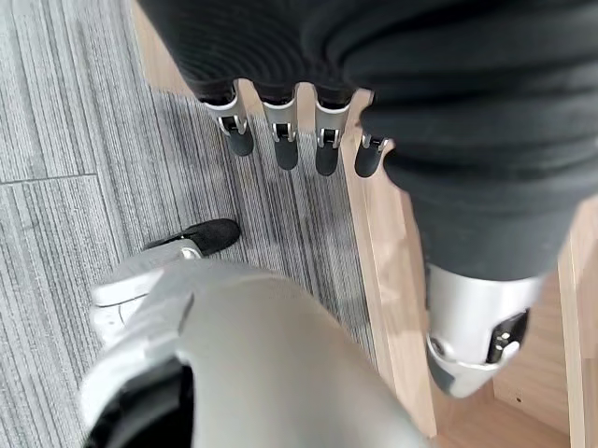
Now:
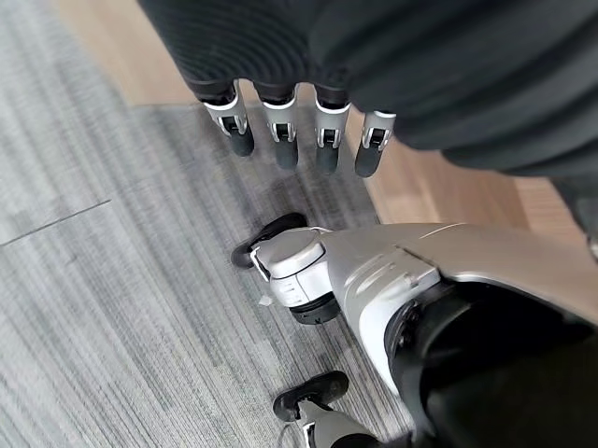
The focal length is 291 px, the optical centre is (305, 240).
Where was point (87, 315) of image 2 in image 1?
[30, 291]
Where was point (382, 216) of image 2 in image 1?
[363, 254]
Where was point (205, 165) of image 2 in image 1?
[207, 165]
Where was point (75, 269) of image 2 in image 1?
[32, 236]
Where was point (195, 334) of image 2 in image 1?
hidden
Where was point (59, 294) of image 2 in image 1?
[4, 261]
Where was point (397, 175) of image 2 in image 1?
[385, 220]
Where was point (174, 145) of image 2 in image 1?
[181, 136]
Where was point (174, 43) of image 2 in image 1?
on the gripper
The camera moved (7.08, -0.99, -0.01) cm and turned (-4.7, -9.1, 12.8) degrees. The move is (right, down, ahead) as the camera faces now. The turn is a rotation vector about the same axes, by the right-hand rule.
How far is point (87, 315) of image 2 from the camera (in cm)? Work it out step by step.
In image 1: (30, 291)
Lens distortion: small
With the camera's turn undone = (30, 291) rotated by (4.7, 9.1, -12.8) degrees = (122, 309)
Parallax in x = 122 - 87 = 35 px
Pixels from centre = 122 - 305 = -183 px
Depth = (focal length * move right - pixels from centre * move ahead) / parallax = (291 * 7.08 - (-183) * (-0.01)) / 35 = (2060.28 - 1.83) / 35 = 2058.45 / 35 = 58.8 cm
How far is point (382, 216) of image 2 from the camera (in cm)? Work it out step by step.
In image 1: (363, 254)
Lens distortion: small
With the camera's turn undone = (363, 254) rotated by (4.7, 9.1, -12.8) degrees = (412, 211)
Parallax in x = 412 - 382 = 30 px
Pixels from centre = 412 - 305 = 107 px
Depth = (focal length * move right - pixels from centre * move ahead) / parallax = (291 * 7.08 - 107 * (-0.01)) / 30 = (2060.28 - (-1.07)) / 30 = 2061.35 / 30 = 68.7 cm
